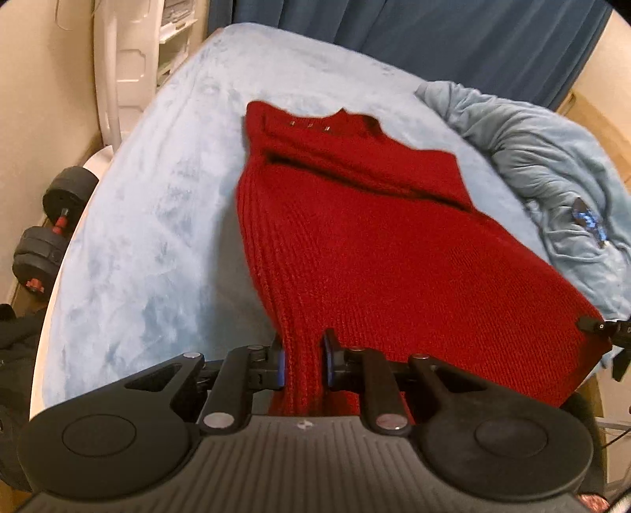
The point at x=497, y=64 lies at roughly 1097 mm from the camera.
The point at x=256, y=85 and the point at x=419, y=92 differ in depth, and the closer of them is the point at x=256, y=85.
As the crow flies, the point at x=497, y=64 to the bed near x=150, y=237 is 1833 mm.
